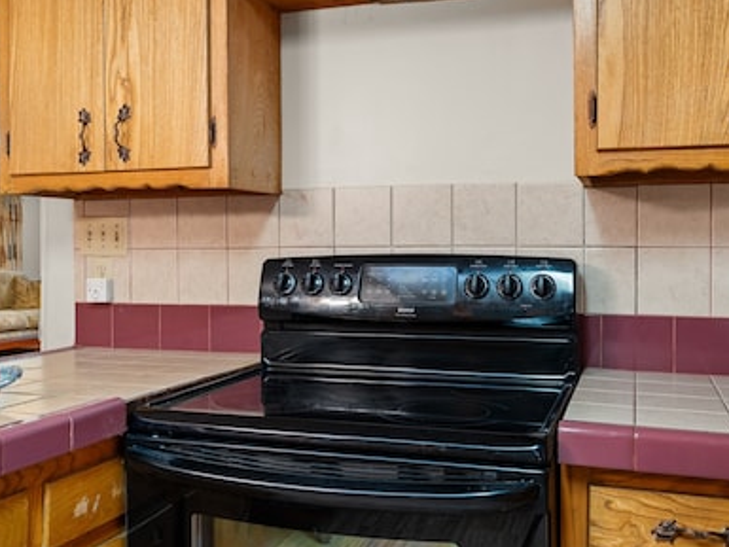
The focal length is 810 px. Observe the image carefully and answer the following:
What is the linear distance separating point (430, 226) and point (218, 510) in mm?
883

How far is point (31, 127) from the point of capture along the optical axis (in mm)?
1927

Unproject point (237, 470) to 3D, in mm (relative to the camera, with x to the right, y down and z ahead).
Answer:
(-210, 325, 1354)

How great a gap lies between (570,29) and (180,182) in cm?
96

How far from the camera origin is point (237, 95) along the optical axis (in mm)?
1866

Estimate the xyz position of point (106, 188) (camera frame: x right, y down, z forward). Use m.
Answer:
(-0.61, -0.20, 1.90)

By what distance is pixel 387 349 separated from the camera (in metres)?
1.82

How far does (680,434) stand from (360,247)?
0.99 meters

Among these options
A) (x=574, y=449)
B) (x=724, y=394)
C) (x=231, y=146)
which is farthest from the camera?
(x=231, y=146)

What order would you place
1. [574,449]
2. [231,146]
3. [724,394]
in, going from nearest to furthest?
1. [574,449]
2. [724,394]
3. [231,146]

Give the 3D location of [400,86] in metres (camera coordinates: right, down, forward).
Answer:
(0.09, -0.47, 2.01)

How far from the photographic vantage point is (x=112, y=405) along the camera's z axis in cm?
144

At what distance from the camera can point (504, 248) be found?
1922 mm

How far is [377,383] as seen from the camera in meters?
1.78

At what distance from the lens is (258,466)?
135 cm

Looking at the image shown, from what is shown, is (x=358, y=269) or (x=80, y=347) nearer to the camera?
(x=358, y=269)

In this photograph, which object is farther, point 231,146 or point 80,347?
point 80,347

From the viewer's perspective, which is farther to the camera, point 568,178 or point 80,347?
point 80,347

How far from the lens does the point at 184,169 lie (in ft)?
5.98

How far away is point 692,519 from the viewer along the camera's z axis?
1248mm

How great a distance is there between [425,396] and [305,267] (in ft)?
1.50

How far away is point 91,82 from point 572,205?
1.15 metres

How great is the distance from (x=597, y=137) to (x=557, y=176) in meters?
0.35
